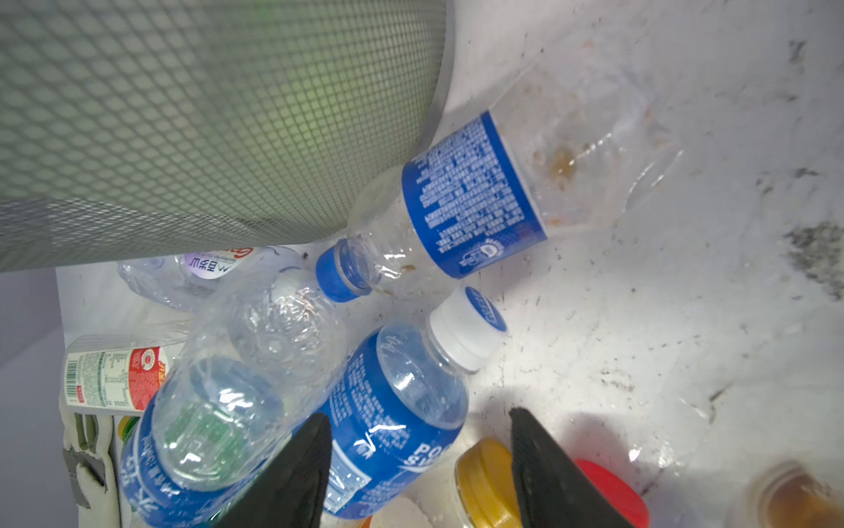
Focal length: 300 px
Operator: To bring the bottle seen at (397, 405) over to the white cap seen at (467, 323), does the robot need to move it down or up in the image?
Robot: up
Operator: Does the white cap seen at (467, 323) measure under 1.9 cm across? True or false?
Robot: false
